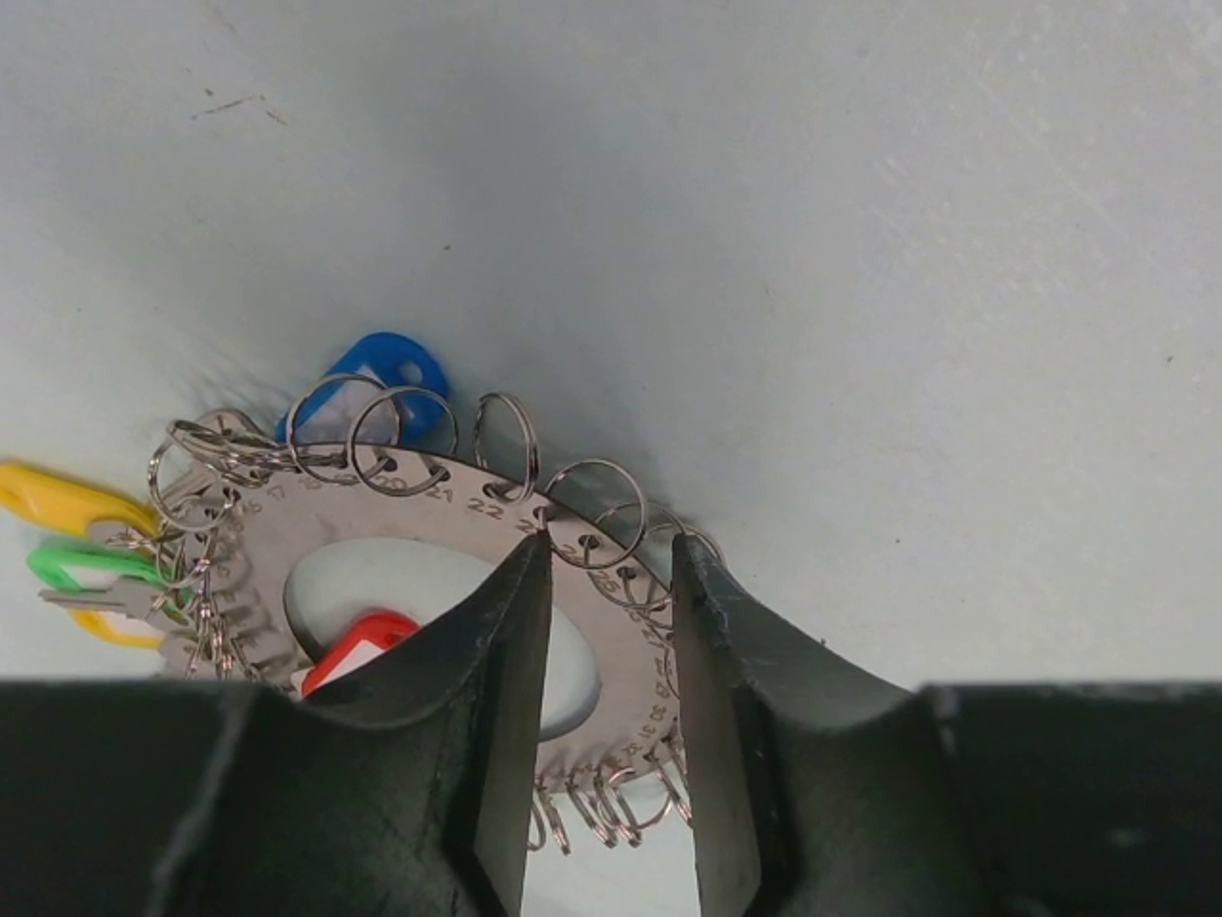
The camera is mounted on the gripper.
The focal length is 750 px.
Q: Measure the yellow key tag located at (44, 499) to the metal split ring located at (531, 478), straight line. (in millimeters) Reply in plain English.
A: Around 142 millimeters, point to point.
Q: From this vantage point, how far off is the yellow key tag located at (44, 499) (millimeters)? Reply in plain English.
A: It's roughly 197 millimeters from the lens.
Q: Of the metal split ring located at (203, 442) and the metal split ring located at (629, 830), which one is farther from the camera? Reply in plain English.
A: The more distant is the metal split ring located at (629, 830).
